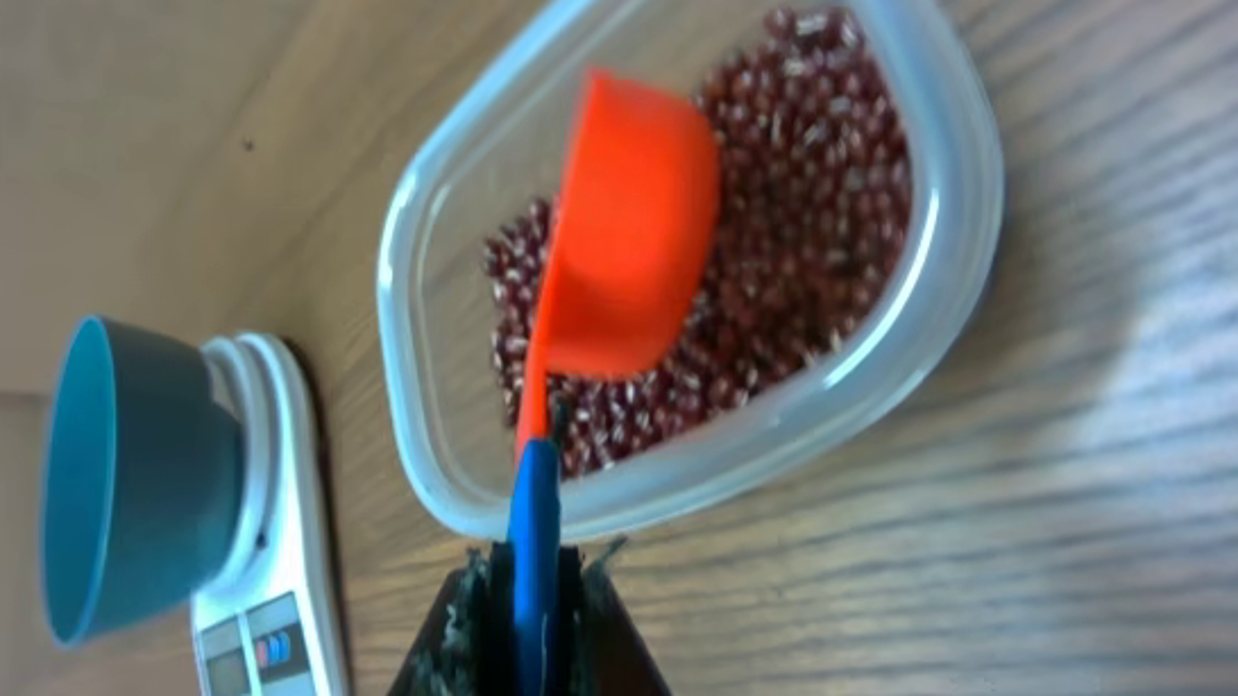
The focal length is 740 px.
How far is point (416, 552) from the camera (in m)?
0.33
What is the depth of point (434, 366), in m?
0.22
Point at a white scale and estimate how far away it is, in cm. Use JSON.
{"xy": [266, 606], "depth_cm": 38.4}
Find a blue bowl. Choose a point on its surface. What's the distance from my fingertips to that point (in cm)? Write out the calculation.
Where the fingertips would meet: pixel (552, 609), depth ~ 9.5 cm
Blue bowl: pixel (143, 445), depth ~ 33.0 cm
Forward = object depth - fingertip depth = 33.0 - 9.5 = 23.5 cm
Right of the fingertips ~ -18.5 cm
Down from the fingertips ~ 1.3 cm
Straight-line distance = sqrt(forward**2 + right**2 + down**2) = sqrt(23.5**2 + (-18.5)**2 + 1.3**2) = 29.9 cm
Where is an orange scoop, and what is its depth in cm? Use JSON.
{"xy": [638, 205], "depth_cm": 14.3}
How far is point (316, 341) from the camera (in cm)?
42.4
